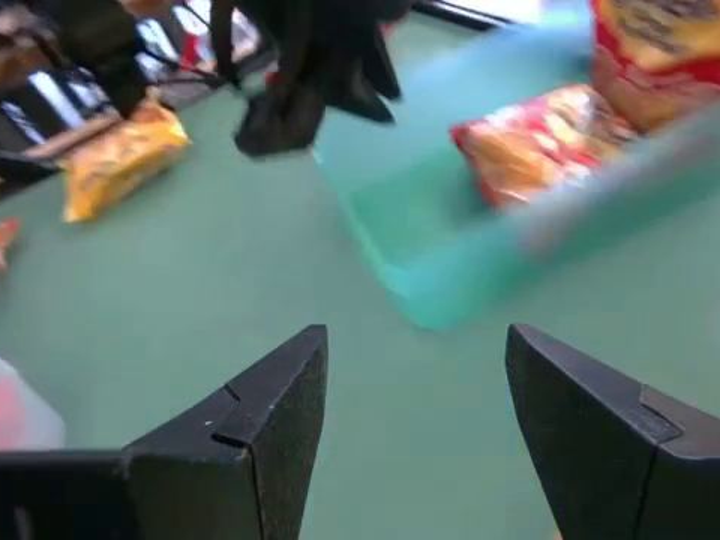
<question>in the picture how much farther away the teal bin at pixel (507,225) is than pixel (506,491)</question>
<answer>0.043 m</answer>
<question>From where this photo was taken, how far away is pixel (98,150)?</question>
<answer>0.546 m</answer>
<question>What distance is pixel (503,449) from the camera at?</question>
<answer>0.226 m</answer>
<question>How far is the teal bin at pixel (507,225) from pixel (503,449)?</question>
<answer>0.112 m</answer>
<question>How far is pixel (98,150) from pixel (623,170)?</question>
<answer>0.521 m</answer>
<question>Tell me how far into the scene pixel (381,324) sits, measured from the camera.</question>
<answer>0.302 m</answer>
